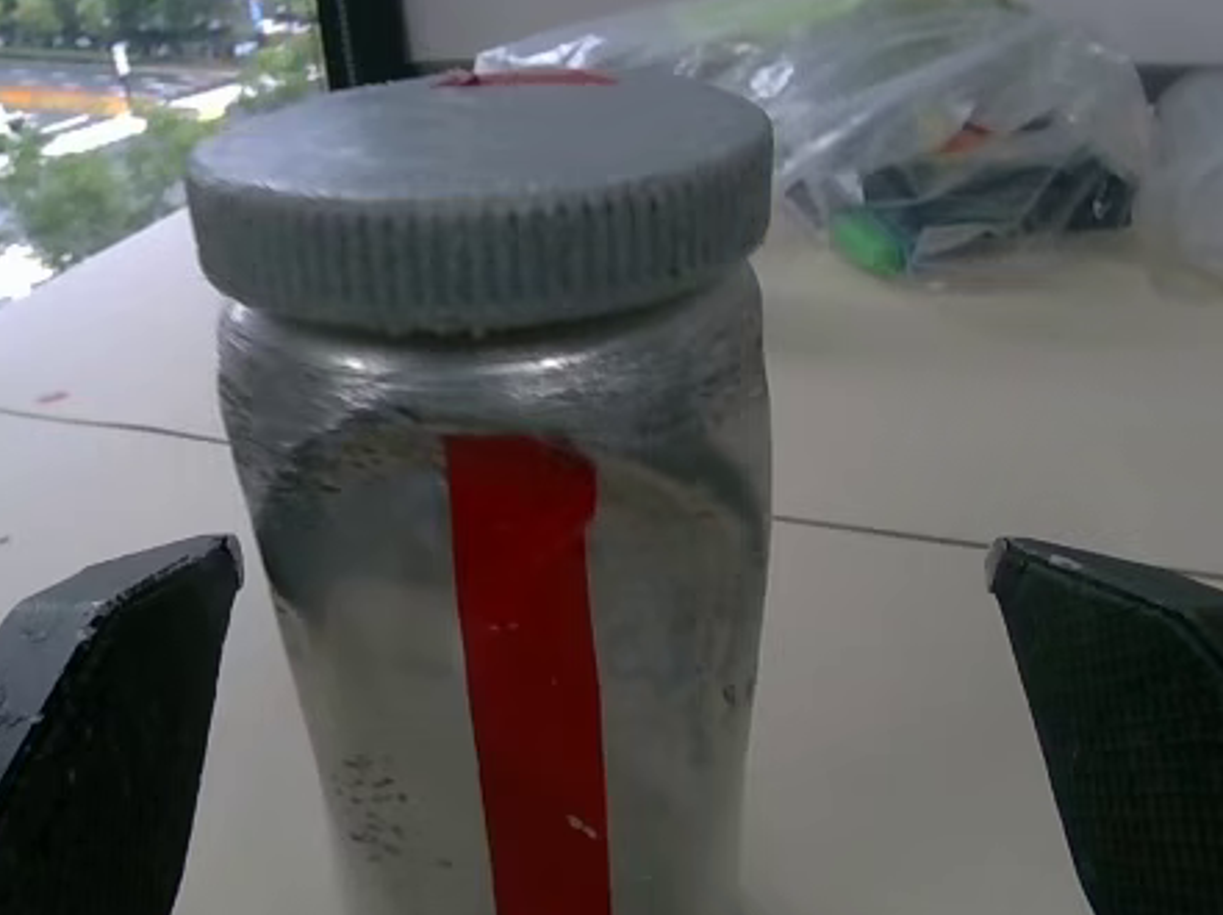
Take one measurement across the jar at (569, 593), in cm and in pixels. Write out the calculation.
True size ≈ 4.4 cm
Edge pixels: (273, 593), (764, 593)
Size in pixels = 764 − 273 = 491 px
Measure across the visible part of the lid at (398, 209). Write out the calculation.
True size ≈ 4.3 cm
Edge pixels: (193, 218), (769, 195)
Size in pixels = √((769 − 193)² + (218 − 195)²) = 576 px
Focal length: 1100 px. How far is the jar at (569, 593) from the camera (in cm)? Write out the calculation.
Depth = focal length × true size ÷ size in pixels = 1100 × 4.4 ÷ 491 = 9.9 cm
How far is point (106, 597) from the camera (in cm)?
7.8
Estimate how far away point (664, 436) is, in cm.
8.3
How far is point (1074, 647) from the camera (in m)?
0.086
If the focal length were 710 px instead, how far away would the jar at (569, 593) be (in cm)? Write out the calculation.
Depth = focal length × true size ÷ size in pixels = 710 × 4.4 ÷ 491 = 6.4 cm
